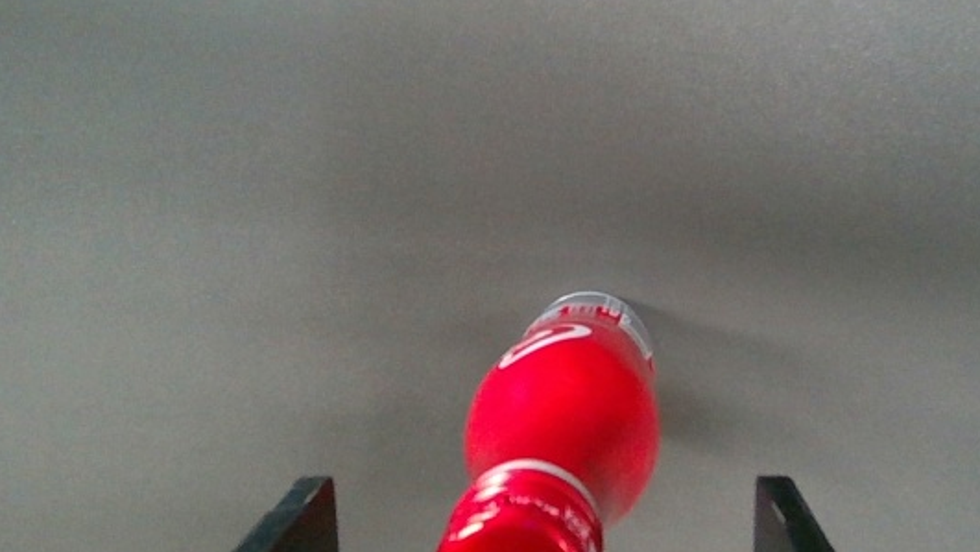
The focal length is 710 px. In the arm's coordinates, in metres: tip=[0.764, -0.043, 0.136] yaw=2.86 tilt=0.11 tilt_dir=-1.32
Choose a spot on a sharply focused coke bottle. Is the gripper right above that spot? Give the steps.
Sharply focused coke bottle: at (563, 423)
Going straight down, the gripper lands at: (537, 489)
Error right in the picture ~ 0.006 m
Error up in the picture ~ 0.015 m
Picture right, in the arm's axes = (cos(yaw), sin(yaw)) = (cos(2.86), sin(2.86)) = (-0.961, 0.278)
Picture up, in the arm's axes = (-sin(yaw), cos(yaw)) = (-0.278, -0.961)
Move = error right * picture right + error up * picture up = 0.006 * (-0.961, 0.278) + 0.015 * (-0.278, -0.961) = (-0.010, -0.013) m
New position = tip + move = (0.764, -0.043) + (-0.010, -0.013) = (0.754, -0.056) m
Distance to move = sqrt((-0.010)**2 + (-0.013)**2) = 0.016 m
Lined up (within 0.02 m)? 0.016 < 0.02, so yes
